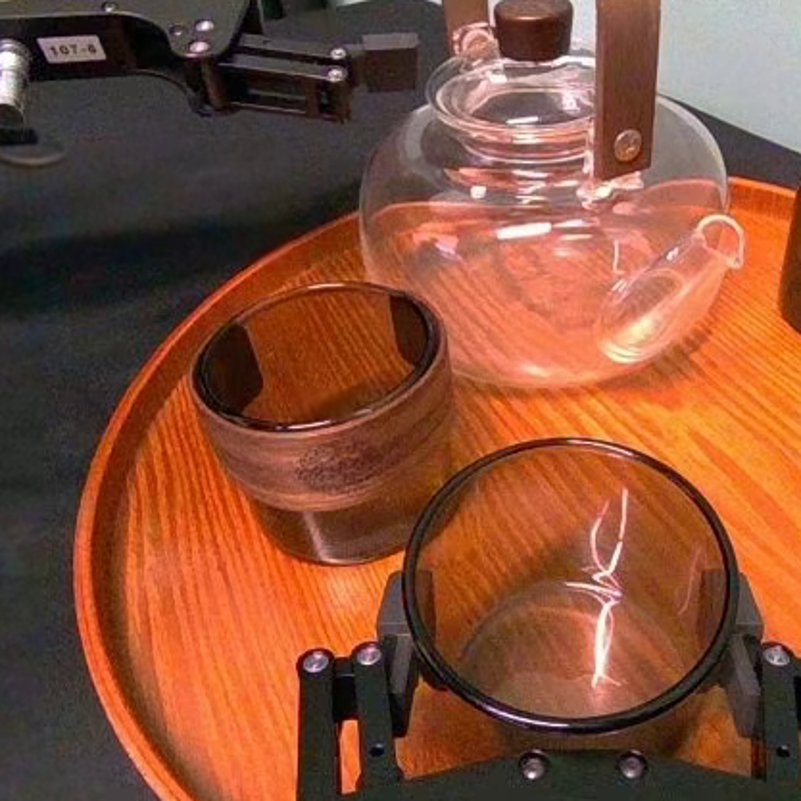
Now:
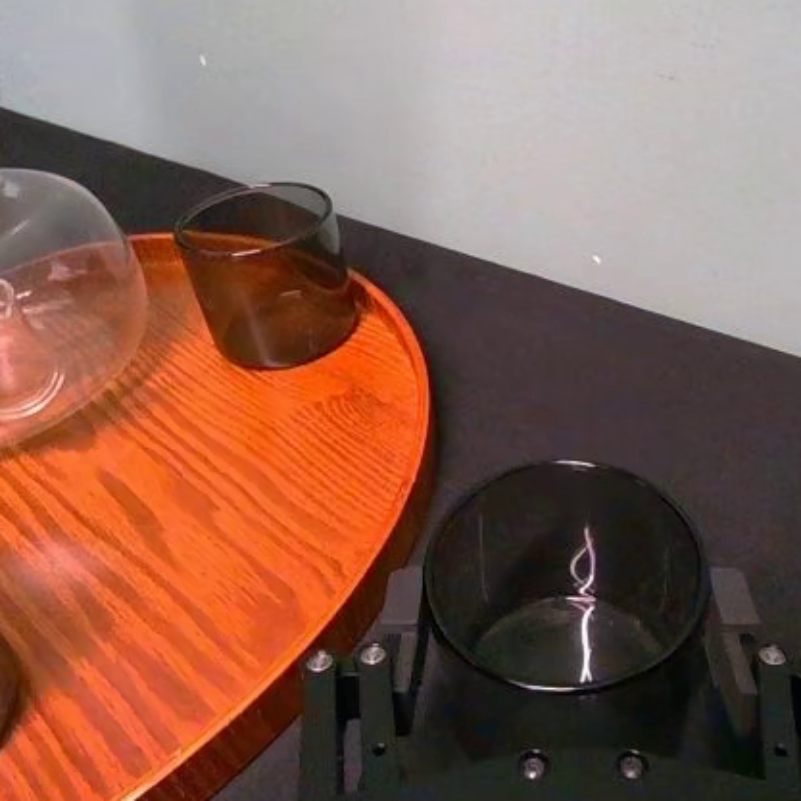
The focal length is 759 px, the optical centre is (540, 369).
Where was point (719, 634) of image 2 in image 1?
on the gripper
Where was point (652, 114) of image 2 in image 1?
out of view
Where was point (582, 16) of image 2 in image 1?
out of view
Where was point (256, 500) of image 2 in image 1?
out of view
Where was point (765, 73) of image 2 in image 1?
out of view
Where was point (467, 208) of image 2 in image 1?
out of view
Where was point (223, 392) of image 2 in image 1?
out of view
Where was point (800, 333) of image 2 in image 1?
out of view
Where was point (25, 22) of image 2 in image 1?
out of view
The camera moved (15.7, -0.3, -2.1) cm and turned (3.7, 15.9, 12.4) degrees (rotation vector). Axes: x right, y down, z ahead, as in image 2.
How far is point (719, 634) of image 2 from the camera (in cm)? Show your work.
Match in image 1: it moves with the camera, so can't triangulate
Depth by eye ~ 16.3 cm
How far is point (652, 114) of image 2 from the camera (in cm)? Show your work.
Match in image 1: out of view, so can't triangulate
Depth by eye ~ 32.8 cm
